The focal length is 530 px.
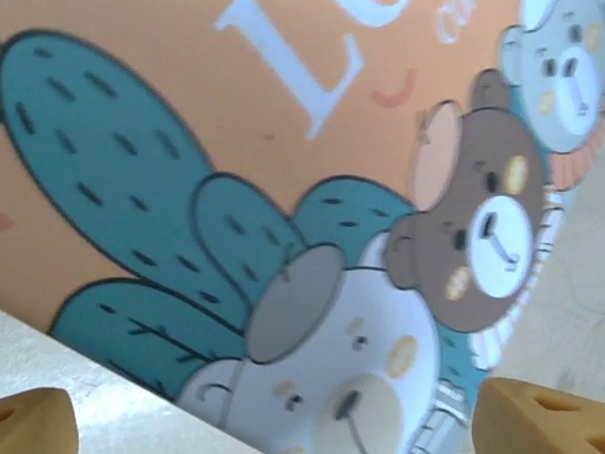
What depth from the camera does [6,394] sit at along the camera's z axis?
0.128 metres

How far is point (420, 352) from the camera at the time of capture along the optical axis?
0.110 metres

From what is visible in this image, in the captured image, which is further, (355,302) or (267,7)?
(355,302)

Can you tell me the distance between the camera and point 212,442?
0.561ft

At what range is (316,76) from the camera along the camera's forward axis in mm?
82

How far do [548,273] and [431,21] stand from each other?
23.8cm

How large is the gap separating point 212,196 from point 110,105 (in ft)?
0.061

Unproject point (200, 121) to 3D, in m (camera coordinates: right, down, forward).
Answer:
(-0.014, -0.014, 0.071)

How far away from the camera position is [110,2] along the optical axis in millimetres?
60

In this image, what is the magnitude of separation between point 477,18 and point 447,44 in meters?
0.011

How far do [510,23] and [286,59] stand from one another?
62 mm

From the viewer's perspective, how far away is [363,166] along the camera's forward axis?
0.302ft

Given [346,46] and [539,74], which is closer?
[346,46]

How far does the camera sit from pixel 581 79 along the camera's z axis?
136 millimetres

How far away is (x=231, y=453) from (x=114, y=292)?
0.422 ft

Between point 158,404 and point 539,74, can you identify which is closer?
point 539,74

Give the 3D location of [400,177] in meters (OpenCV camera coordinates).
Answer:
(0.018, -0.009, 0.099)

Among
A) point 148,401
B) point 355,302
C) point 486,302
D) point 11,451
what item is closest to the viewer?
point 11,451

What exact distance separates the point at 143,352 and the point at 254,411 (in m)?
0.023

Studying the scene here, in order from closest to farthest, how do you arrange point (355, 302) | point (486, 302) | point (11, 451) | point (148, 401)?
point (11, 451), point (355, 302), point (486, 302), point (148, 401)

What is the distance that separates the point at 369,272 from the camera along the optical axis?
0.097 meters

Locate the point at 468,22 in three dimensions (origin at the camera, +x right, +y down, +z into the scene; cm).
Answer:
(3.2, -4.0, 10.5)

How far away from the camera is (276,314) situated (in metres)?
0.084
